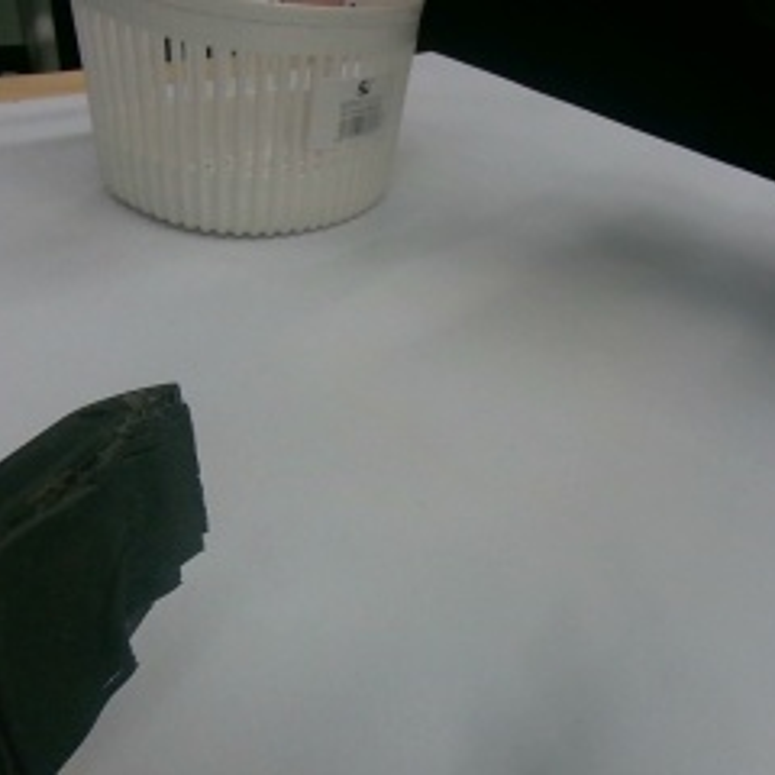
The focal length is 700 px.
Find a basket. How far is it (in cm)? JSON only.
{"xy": [247, 88], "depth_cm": 27.8}
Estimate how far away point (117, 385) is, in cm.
23.1
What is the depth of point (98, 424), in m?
0.078
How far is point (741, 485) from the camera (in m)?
0.256
